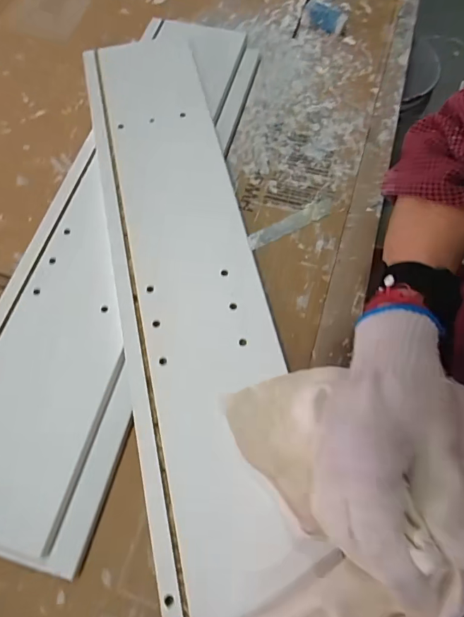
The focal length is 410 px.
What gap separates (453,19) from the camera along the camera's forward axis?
5.469 ft

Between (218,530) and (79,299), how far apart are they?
0.21 meters

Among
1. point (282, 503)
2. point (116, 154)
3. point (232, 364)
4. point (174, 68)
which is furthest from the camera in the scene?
point (174, 68)

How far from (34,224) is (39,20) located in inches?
12.53

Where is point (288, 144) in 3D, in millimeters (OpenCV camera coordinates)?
(61, -180, 450)

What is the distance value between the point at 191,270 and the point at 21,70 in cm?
36.8

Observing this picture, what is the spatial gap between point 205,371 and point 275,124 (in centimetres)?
30.3

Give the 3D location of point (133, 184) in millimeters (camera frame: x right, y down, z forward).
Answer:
(-94, -118, 388)

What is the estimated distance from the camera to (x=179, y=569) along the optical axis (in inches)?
10.62

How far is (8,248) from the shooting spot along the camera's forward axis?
15.86 inches

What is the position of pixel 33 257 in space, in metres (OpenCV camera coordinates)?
(-0.181, -0.047, 0.370)

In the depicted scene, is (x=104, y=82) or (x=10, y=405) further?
(x=104, y=82)

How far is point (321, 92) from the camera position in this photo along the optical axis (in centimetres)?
47.9

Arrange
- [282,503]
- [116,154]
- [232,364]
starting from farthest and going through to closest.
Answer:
[116,154]
[232,364]
[282,503]

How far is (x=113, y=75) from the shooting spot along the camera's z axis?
44.0 centimetres

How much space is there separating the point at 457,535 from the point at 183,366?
0.20 metres

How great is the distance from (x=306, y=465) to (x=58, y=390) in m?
0.20

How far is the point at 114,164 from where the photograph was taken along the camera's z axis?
401mm

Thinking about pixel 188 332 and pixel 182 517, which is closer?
pixel 182 517

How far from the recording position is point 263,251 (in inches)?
15.69

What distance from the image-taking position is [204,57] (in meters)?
0.46

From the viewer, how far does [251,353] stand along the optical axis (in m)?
0.32

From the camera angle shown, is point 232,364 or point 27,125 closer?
point 232,364
